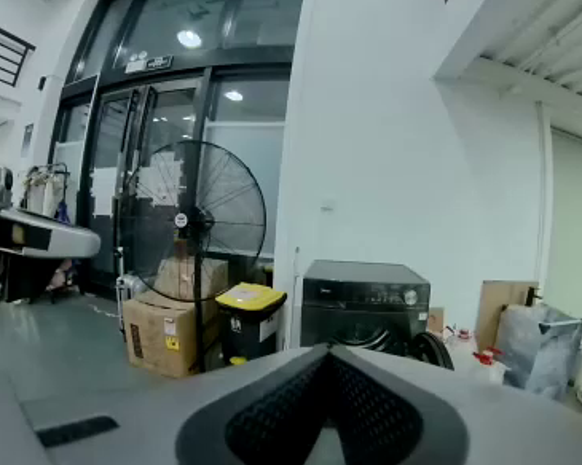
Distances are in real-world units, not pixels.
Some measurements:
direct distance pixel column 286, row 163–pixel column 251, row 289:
0.99 meters
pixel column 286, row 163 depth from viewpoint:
1.82 meters
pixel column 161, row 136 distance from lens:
2.44 meters
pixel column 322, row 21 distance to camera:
1.71 meters
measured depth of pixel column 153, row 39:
2.36 meters
